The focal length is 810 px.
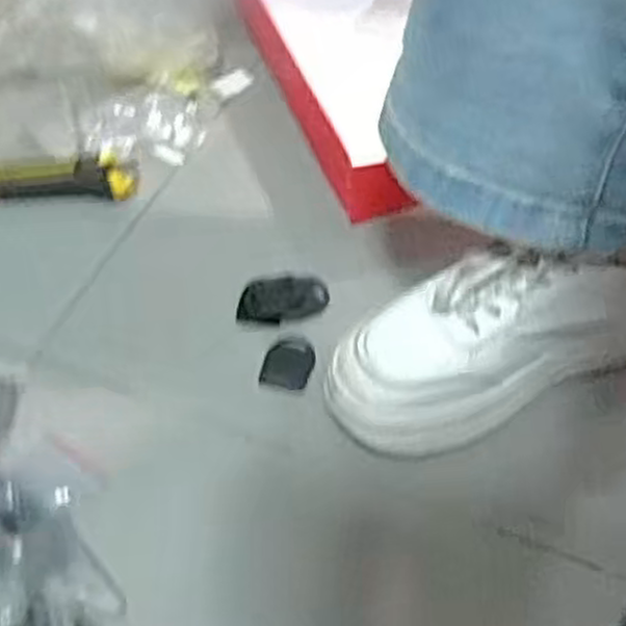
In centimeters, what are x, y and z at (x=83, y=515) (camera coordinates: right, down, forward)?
(-12.9, 11.3, 47.3)

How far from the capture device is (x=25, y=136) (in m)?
0.648

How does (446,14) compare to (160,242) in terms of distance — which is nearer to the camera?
(446,14)

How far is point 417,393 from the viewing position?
1.488 feet

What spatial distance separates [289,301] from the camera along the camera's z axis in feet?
1.834

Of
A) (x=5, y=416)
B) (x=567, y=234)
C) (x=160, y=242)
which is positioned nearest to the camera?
(x=567, y=234)

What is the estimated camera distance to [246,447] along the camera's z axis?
0.504 m

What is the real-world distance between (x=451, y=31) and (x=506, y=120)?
1.98 inches

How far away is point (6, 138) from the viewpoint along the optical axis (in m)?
0.646

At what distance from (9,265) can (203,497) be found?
0.228m

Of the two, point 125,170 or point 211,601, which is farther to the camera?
point 125,170

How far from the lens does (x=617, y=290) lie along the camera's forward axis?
446 mm

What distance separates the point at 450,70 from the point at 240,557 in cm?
28.7

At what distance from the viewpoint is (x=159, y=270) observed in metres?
0.572

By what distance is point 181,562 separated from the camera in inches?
18.14

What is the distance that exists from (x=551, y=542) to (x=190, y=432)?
22.3 cm

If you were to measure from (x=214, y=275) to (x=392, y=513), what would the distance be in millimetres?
205

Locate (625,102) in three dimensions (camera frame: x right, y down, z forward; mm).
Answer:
(146, -98, 367)

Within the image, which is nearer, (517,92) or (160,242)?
(517,92)

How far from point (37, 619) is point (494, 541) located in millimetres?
243

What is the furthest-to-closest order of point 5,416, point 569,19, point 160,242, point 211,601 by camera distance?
point 160,242, point 5,416, point 211,601, point 569,19

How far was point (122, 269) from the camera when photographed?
0.574 meters

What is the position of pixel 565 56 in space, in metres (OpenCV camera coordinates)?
(0.116, -0.118, 0.360)
